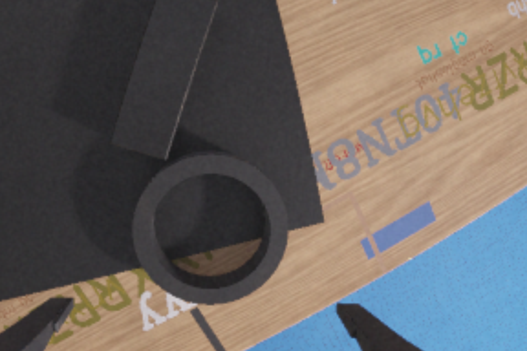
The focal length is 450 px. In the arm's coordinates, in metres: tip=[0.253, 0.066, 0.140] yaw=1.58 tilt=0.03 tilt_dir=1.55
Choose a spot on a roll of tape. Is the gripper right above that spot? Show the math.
Roll of tape: at (220, 282)
Spot straight below the gripper: (200, 221)
Gap right in the picture ≈ 0.015 m
Gap up in the picture ≈ -0.039 m
Picture right, in the arm's axes = (cos(yaw), sin(yaw)) = (cos(1.58), sin(1.58)) = (-0.009, 1.000)
Picture up, in the arm's axes = (-sin(yaw), cos(yaw)) = (-1.000, -0.009)
Move = gap right * picture right + gap up * picture up = 0.015 * (-0.009, 1.000) + (-0.039) * (-1.000, -0.009) = (0.039, 0.015) m
New position = tip + move = (0.253, 0.066) + (0.039, 0.015) = (0.292, 0.081) m
Distance to move = sqrt(0.039^2 + 0.015^2) = 0.042 m
Lined up (within 0.02 m)? 0.042 >= 0.02, so no
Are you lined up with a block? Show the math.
Block: at (163, 72)
Spot straight below the gripper: (200, 221)
Gap right in the picture ≈ -0.024 m
Gap up in the picture ≈ 0.097 m
Picture right, in the arm's axes = (cos(yaw), sin(yaw)) = (cos(1.58), sin(1.58)) = (-0.009, 1.000)
Picture up, in the arm's axes = (-sin(yaw), cos(yaw)) = (-1.000, -0.009)
Move = gap right * picture right + gap up * picture up = -0.024 * (-0.009, 1.000) + 0.097 * (-1.000, -0.009) = (-0.097, -0.025) m
New position = tip + move = (0.253, 0.066) + (-0.097, -0.025) = (0.156, 0.041) m
Distance to move = sqrt((-0.097)^2 + (-0.025)^2) = 0.100 m
Lined up (within 0.02 m)? 0.100 >= 0.02, so no
